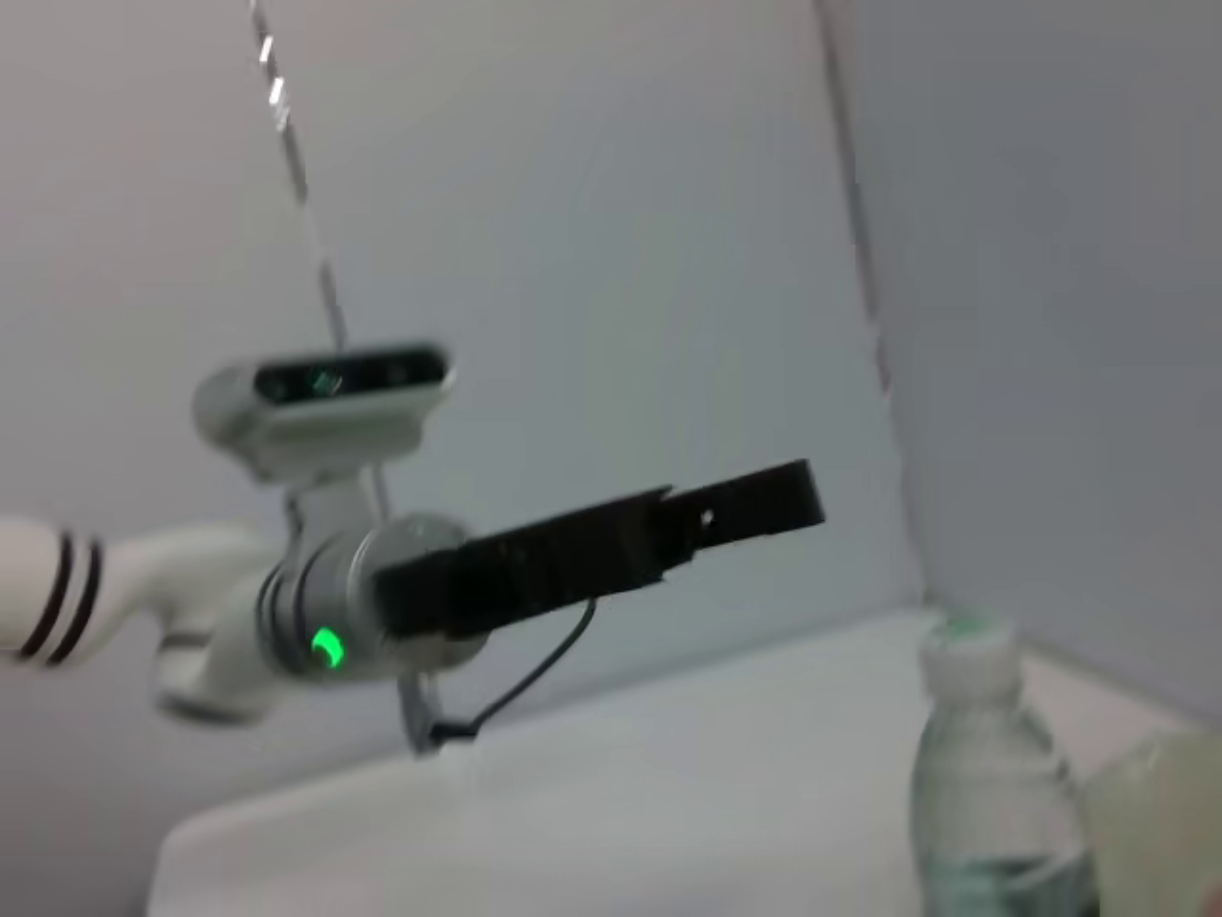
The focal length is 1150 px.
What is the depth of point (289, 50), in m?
0.766
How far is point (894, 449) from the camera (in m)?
0.931
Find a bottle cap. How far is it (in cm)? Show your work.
Pixel: (969, 654)
Edges: (923, 664), (1018, 655)
Size in pixels = sqrt((1018 - 923)**2 + (664 - 655)**2) = 95 px
Actual size ~ 3.2 cm
Depth = focal length * actual size / size in pixels = 1150 * 3.2 / 95 = 38.7 cm
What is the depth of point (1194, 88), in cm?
55.9
